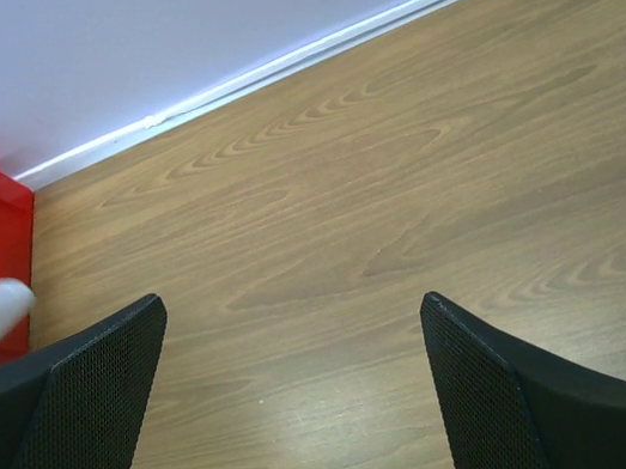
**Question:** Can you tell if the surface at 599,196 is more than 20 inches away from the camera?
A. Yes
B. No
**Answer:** B

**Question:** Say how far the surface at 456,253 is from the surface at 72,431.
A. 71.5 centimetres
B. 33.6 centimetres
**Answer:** B

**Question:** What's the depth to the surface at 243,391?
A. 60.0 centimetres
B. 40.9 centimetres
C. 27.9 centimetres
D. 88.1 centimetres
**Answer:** B

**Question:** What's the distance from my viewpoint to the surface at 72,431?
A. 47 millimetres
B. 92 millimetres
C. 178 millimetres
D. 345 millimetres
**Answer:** B

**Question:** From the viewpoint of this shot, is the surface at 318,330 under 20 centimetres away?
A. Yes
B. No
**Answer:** B

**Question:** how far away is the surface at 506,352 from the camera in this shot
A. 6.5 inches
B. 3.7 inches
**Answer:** B

